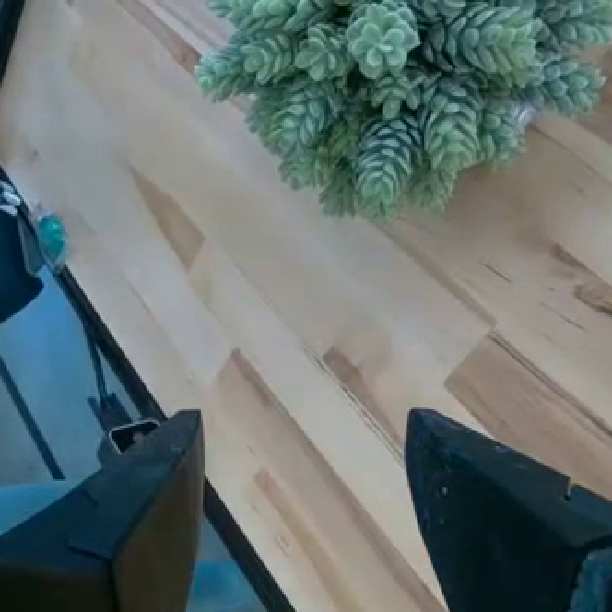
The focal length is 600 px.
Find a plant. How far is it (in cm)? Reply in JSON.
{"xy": [395, 83], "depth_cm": 19.1}
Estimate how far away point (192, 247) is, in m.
0.435
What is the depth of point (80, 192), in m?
0.530
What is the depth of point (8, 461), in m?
2.615
